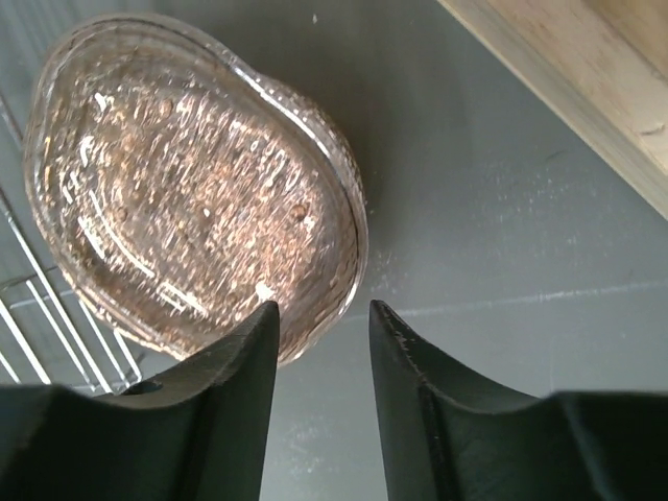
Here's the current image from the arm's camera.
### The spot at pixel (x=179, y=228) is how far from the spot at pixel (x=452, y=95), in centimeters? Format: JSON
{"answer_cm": 13.5}

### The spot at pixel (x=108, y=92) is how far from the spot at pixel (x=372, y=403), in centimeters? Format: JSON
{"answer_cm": 20.6}

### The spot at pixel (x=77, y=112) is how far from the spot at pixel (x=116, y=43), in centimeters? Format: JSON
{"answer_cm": 3.9}

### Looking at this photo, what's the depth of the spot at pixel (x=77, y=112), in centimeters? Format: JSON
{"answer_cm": 17.4}

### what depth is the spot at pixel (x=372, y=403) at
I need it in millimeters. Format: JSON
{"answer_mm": 239}

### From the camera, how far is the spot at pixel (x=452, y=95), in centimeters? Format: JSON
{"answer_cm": 17.4}

